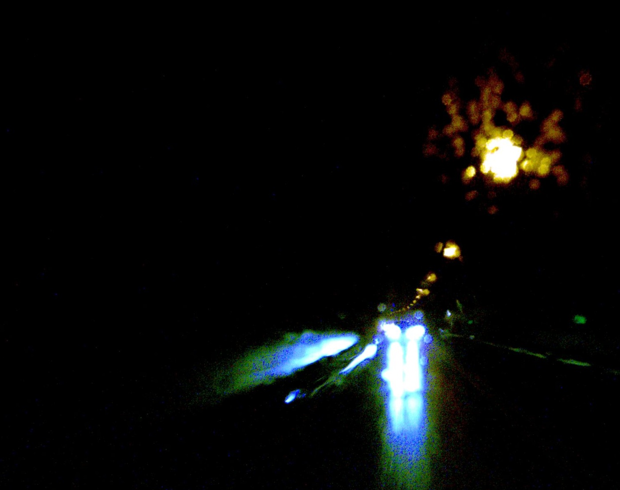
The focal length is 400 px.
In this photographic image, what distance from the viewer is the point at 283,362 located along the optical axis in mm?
11234

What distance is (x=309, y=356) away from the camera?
14090 millimetres

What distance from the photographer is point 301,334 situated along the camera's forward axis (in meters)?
13.5

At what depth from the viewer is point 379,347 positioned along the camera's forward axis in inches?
1014

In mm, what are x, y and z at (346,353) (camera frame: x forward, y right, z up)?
(19643, 1654, -5245)

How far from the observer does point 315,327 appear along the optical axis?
1545cm

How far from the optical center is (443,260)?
22.9 m

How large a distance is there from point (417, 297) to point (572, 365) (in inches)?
1992

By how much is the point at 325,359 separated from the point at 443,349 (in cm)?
731

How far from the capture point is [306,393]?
8949mm

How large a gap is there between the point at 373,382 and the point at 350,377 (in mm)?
1458

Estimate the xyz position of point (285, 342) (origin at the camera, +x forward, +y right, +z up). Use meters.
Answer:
(11.91, -0.75, -2.76)

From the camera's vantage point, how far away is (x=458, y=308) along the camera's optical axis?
4789 cm

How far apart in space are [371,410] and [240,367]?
2937mm

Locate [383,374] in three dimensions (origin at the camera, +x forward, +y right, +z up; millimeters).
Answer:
(12377, 2230, -4035)

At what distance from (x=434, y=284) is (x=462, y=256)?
59.6 ft

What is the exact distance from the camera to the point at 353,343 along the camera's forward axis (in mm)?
24571
